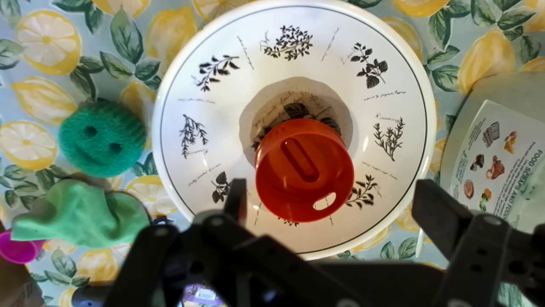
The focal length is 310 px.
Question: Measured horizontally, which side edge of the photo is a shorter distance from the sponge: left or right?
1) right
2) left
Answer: 2)

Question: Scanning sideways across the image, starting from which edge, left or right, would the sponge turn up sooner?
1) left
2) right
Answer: 1)

